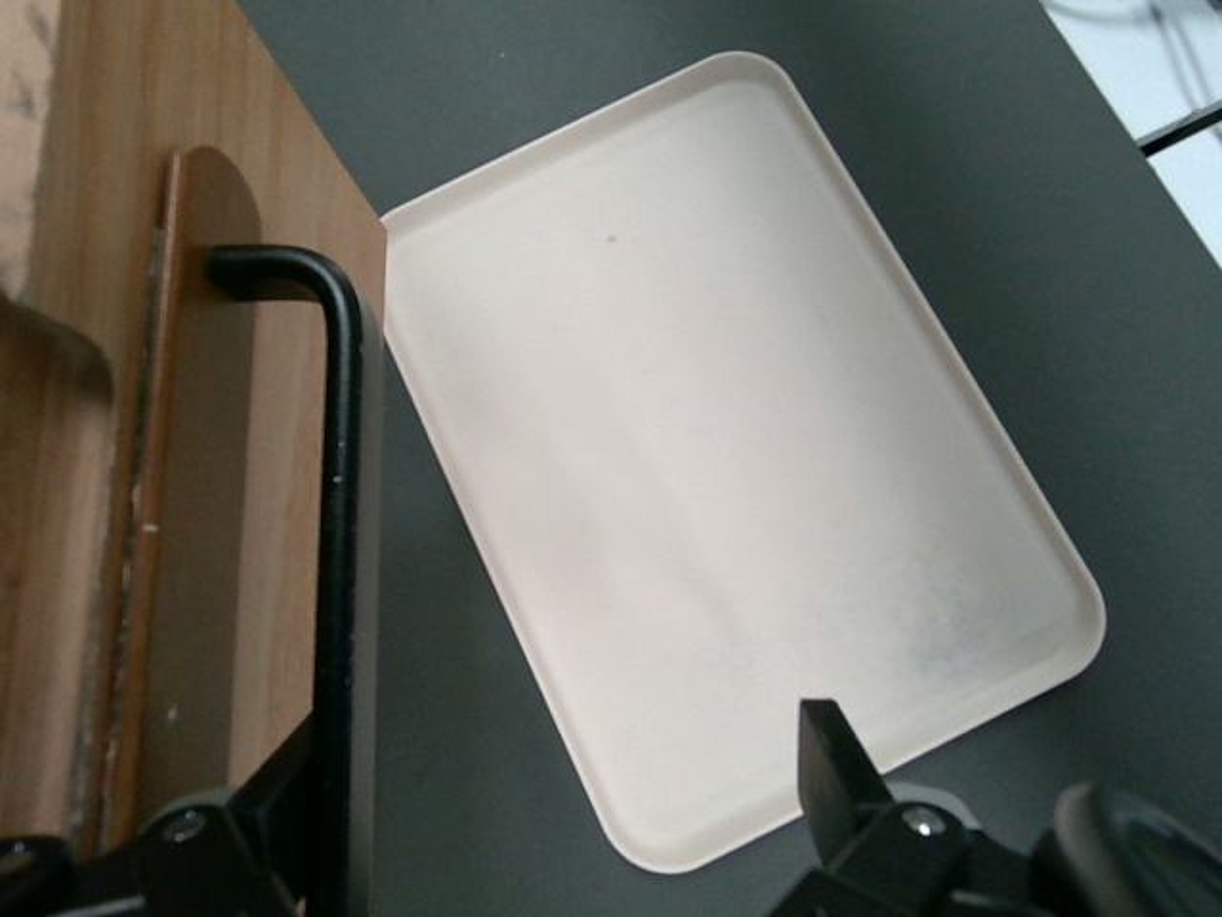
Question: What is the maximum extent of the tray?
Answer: 376 millimetres

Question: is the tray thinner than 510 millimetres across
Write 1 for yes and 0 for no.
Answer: 1

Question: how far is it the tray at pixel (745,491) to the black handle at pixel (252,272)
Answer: 271 millimetres

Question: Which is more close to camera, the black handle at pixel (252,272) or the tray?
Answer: The black handle

